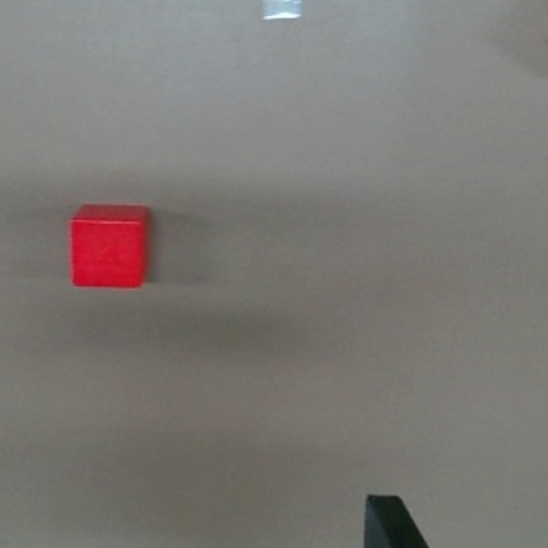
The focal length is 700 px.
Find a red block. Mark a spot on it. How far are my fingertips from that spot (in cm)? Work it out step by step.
Where the fingertips would meet: pixel (161, 511), depth ~ 16.4 cm
Red block: pixel (110, 231), depth ~ 47.6 cm
Ahead = object depth - fingertip depth = 47.6 - 16.4 = 31.2 cm
Right of the fingertips ~ -5.4 cm
Down from the fingertips ~ -7.3 cm
Total distance = sqrt(ahead**2 + right**2 + down**2) = sqrt(31.2**2 + (-5.4)**2 + (-7.3)**2) = 32.5 cm
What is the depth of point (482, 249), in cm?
53.0
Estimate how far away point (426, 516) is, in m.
0.590
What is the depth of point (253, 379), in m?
0.560
